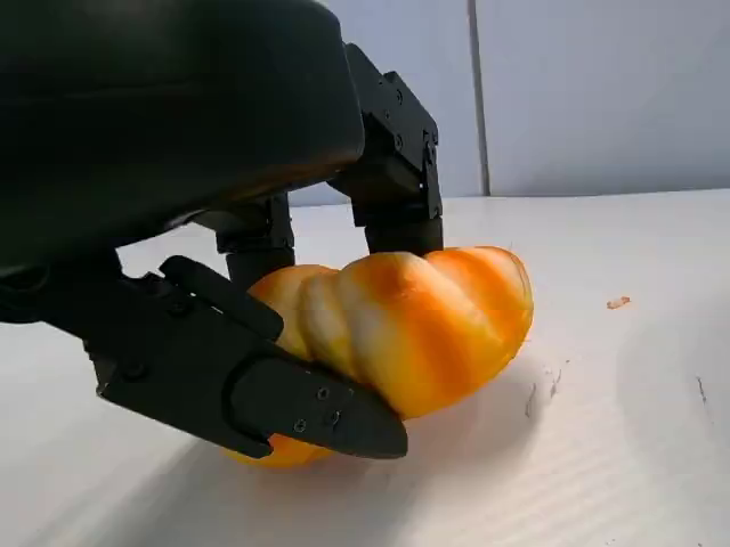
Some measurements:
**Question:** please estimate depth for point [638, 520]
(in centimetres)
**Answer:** about 11.4 centimetres

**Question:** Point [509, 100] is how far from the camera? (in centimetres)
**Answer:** about 41.0 centimetres

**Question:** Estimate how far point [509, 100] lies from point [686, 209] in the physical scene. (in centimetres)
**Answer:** about 17.3 centimetres

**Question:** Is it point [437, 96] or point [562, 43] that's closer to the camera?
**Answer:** point [562, 43]

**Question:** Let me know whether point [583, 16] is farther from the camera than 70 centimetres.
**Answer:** no

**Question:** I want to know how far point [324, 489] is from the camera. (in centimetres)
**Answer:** about 14.2 centimetres

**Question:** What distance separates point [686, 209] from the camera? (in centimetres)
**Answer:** about 33.9 centimetres

